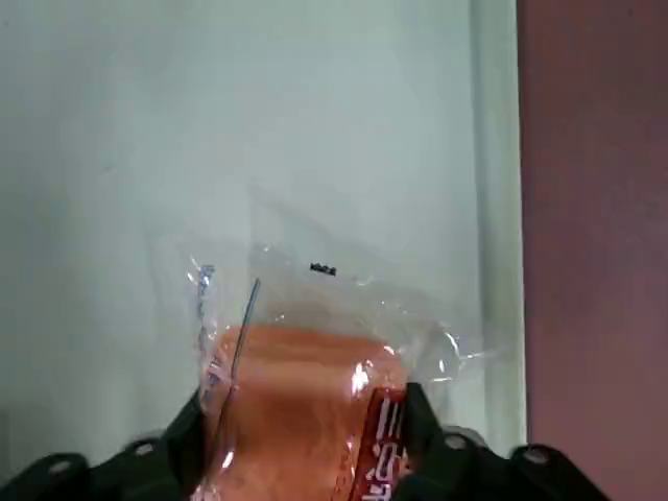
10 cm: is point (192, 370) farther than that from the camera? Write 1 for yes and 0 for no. 1
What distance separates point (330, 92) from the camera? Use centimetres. 16.3 cm.
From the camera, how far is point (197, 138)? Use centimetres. 16.9 cm.
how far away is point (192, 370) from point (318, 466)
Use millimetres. 80 mm.
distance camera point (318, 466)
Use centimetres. 13.1 cm.
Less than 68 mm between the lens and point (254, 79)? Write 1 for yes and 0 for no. 0
